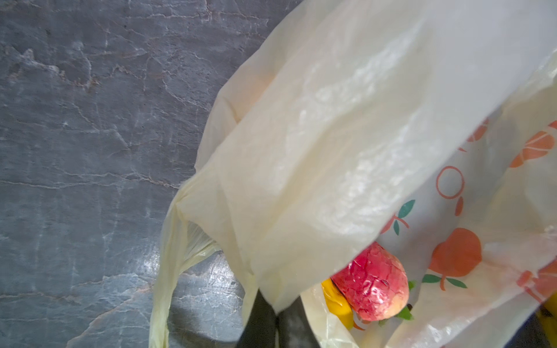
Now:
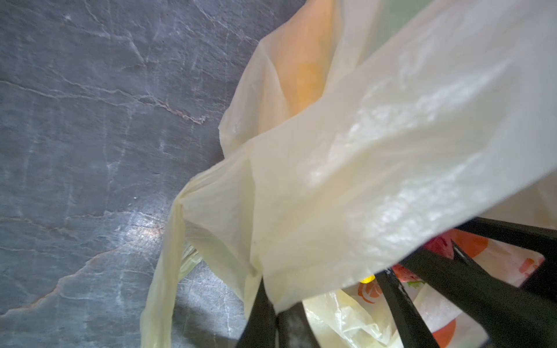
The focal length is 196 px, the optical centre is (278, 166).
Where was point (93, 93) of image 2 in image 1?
[88, 179]
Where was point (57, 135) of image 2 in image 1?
[61, 219]
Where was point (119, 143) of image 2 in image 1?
[112, 217]
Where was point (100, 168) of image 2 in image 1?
[97, 240]
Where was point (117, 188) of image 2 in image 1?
[113, 255]
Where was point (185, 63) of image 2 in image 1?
[163, 140]
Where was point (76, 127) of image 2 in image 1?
[76, 209]
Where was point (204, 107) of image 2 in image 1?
[181, 174]
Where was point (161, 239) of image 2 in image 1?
[153, 292]
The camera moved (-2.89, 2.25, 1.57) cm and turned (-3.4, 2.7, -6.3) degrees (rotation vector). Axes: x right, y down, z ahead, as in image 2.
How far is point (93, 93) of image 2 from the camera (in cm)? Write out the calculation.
Match in image 1: (88, 179)
Lens distortion: small
Without the rotation = (88, 179) rotated by (3.4, -2.7, 6.3) degrees = (69, 145)
Shift in y = 145 - 93 = 52 px
Pixels from centre = 145 - 166 = -21 px
Depth = (focal length × move down - pixels from centre × move ahead) / shift = (196 × 2.25 - (-21) × 1.57) / 52 = (441 - (-32.97)) / 52 = 473.97 / 52 = 9.1 cm
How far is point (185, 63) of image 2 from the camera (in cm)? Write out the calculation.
Match in image 1: (163, 140)
Lens distortion: small, but non-square pixels can throw off triangulation
Depth ≈ 11.3 cm
